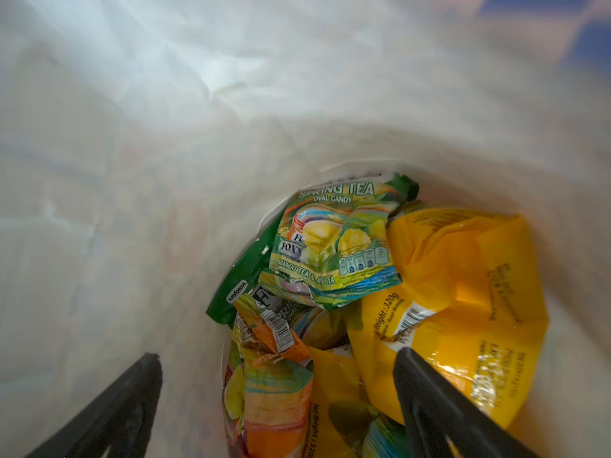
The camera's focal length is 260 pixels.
[request] Could you estimate how far the point at (353, 39) is from the camera? In cm, please.
[reply] Its depth is about 8.4 centimeters.
[request] Could you estimate how far the point at (229, 208) is from the camera? In cm, please.
[reply] The point at (229, 208) sits about 19.8 centimeters away.
[request] Quick one: depth of the point at (302, 55)? In cm, please.
[reply] It's about 10.2 centimeters away.
[request] need distance the point at (229, 208) to the point at (69, 130)
In cm, please.
[reply] Around 11.7 centimeters, point to point.
[request] What distance separates the point at (389, 207) from the point at (316, 275)? In cm, please.
[reply] About 7.9 centimeters.
[request] Would you say the point at (69, 130) sits under 20 centimeters away from the camera?
[reply] Yes
